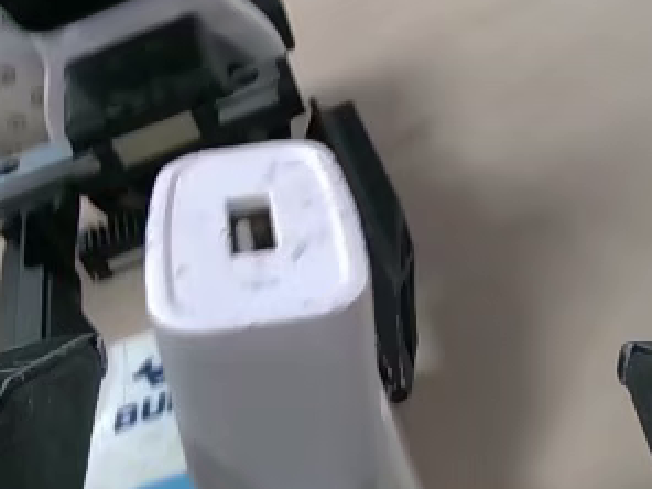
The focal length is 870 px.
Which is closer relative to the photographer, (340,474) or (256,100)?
(340,474)

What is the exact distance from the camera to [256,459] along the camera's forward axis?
0.112 m

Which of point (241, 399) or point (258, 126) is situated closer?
point (241, 399)

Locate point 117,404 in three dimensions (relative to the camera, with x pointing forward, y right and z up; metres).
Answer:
(0.168, -0.040, -0.031)

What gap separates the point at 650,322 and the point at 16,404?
5.89 inches

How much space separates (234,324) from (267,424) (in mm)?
16

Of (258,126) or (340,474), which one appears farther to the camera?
(258,126)

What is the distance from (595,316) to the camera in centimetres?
19.8

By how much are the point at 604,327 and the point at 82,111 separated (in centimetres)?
12.2

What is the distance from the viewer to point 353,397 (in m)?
0.111

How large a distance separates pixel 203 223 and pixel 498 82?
0.205m

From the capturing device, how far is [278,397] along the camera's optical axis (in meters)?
0.108

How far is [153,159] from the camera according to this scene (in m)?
0.197

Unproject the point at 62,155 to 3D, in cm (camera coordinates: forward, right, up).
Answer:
(19.6, -5.9, 2.0)

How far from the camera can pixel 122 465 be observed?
0.513 ft

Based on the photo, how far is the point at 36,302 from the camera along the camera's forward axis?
18.4 cm

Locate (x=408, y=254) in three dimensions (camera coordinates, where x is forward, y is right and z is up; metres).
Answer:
(0.193, 0.018, -0.002)

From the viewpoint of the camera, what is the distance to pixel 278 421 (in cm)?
11.0

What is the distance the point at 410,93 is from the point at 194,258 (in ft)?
0.732

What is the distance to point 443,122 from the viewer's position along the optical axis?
29.4 cm

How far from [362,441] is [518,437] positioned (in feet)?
0.240
